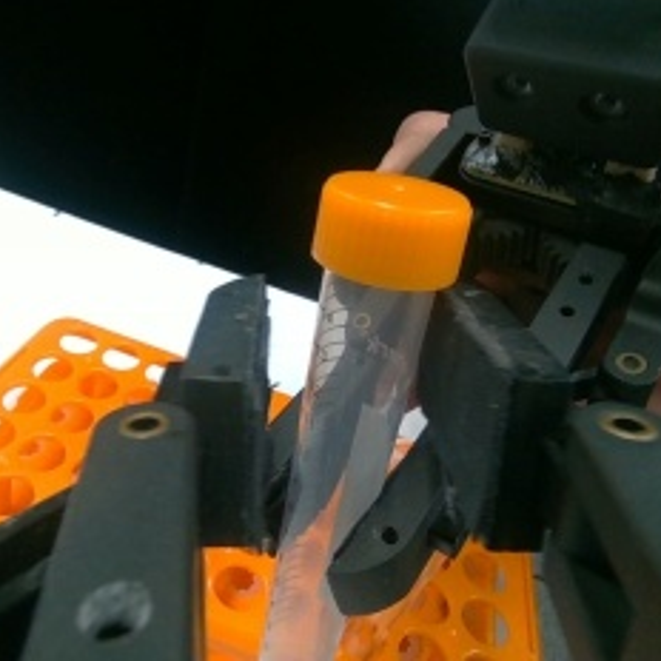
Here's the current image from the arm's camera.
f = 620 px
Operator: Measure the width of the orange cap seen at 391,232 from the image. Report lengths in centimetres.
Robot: Probably around 2 centimetres.
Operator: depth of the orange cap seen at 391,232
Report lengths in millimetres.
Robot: Estimated at 80 millimetres.
